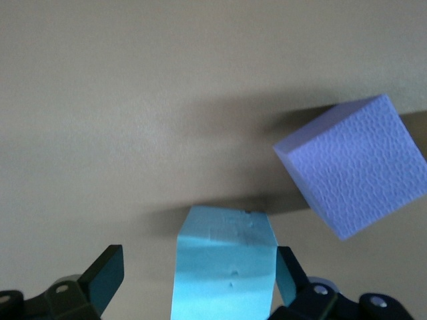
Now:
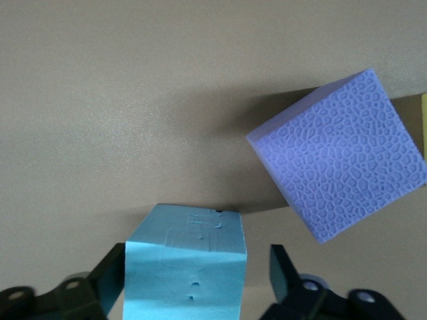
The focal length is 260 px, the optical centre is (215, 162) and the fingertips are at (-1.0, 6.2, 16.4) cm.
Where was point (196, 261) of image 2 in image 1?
[236, 253]
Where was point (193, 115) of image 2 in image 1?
[217, 122]
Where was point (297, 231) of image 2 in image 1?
[318, 230]
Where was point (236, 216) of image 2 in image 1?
[264, 216]
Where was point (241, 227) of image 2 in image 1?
[270, 226]
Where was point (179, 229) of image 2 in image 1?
[218, 227]
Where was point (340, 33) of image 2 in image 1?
[357, 57]
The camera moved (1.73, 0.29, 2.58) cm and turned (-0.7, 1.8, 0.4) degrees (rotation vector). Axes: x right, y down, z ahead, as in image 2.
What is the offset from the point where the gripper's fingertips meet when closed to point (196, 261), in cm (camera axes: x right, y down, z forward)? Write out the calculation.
Match in image 1: (236, 253)
Lens distortion: small
Without the rotation = (236, 253) rotated by (0.7, -1.8, -0.4) degrees = (228, 249)
Parallax in x = 228 − 196 = 32 px
Pixels from centre = 228 − 215 = 13 px
Depth = (focal length × move right − pixels from centre × move ahead) ÷ parallax = (260 × 1.73 − 13 × 2.58) ÷ 32 = (449.8 − 33.54) ÷ 32 = 416.26 ÷ 32 = 13.0 cm
Right of the camera = (x − centre x) × depth ÷ focal length = (196 − 215) × 13.0 ÷ 260 = -0.9 cm
Down from the camera = (y − centre y) × depth ÷ focal length = (261 − 162) × 13.0 ÷ 260 = 5.0 cm
From the fingertips = (right, down, depth) − fingertips = (-0.9, 5.0, 13.0) − (-1.0, 6.2, 16.4) = (0.1, -1.2, -3.4) cm
Would closing now pinch that exact spot? maybe
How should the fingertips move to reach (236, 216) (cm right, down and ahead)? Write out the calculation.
Match in image 1: (264, 216)
Lens distortion: small
Without the rotation = (264, 216) rotated by (0.7, -1.8, -0.4) degrees = (256, 212)
Parallax in x = 256 − 236 = 20 px
Pixels from centre = 256 − 215 = 41 px
Depth = (focal length × move right − pixels from centre × move ahead) ÷ parallax = (260 × 1.73 − 41 × 2.58) ÷ 20 = (449.8 − 105.78) ÷ 20 = 344.02 ÷ 20 = 17.2 cm
Right of the camera = (x − centre x) × depth ÷ focal length = (236 − 215) × 17.2 ÷ 260 = 1.4 cm
Down from the camera = (y − centre y) × depth ÷ focal length = (216 − 162) × 17.2 ÷ 260 = 3.6 cm
From the fingertips = (right, down, depth) − fingertips = (1.4, 3.6, 17.2) − (-1.0, 6.2, 16.4) = (2.4, -2.6, 0.8) cm
Would closing now pinch that exact spot? no
